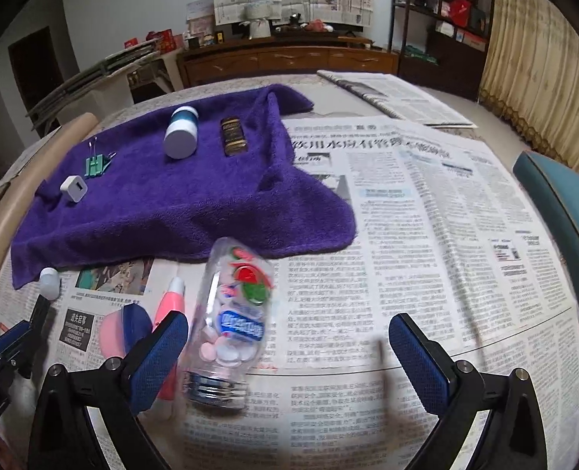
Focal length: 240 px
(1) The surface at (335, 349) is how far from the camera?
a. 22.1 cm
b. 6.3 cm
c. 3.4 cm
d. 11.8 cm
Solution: d
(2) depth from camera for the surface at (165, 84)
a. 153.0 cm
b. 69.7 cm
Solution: a
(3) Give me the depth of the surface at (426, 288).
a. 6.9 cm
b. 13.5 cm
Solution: b
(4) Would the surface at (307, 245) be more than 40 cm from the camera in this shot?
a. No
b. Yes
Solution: a
